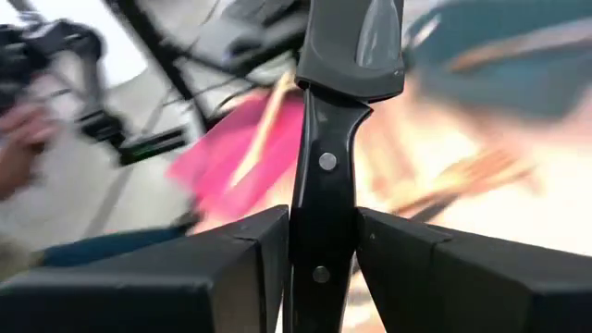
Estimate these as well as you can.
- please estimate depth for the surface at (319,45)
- 10.6 cm.
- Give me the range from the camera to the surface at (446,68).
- 60.0 cm.
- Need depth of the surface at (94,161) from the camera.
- 272.1 cm.
